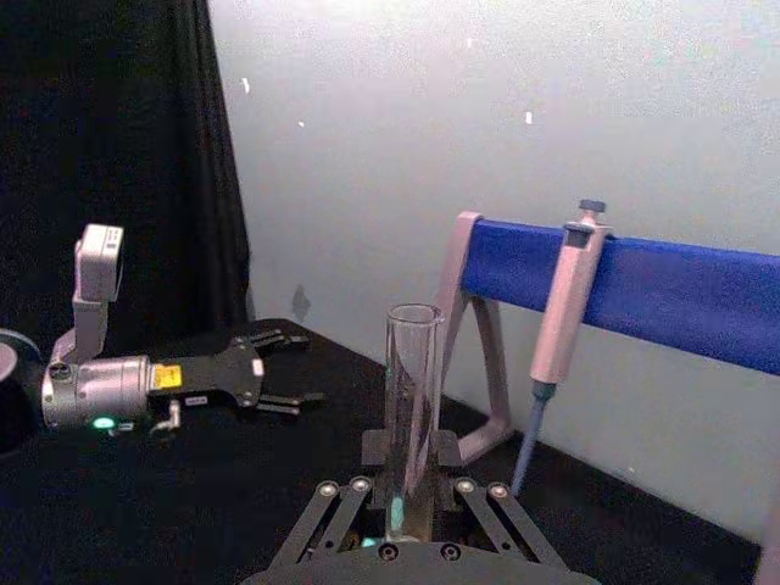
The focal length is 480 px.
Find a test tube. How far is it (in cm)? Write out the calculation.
Position in the image: (412, 390)
Endpoints: (386, 421), (438, 423)
Size in pixels = √((438 − 386)² + (423 − 421)²) = 52 px
Real size ≈ 1.5 cm
Distance from the camera = focal length × real size ÷ size in pixels = 480 × 1.5 ÷ 52 = 13.8 cm
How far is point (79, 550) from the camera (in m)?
0.412
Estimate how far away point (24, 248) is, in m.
0.850
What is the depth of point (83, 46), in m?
0.856
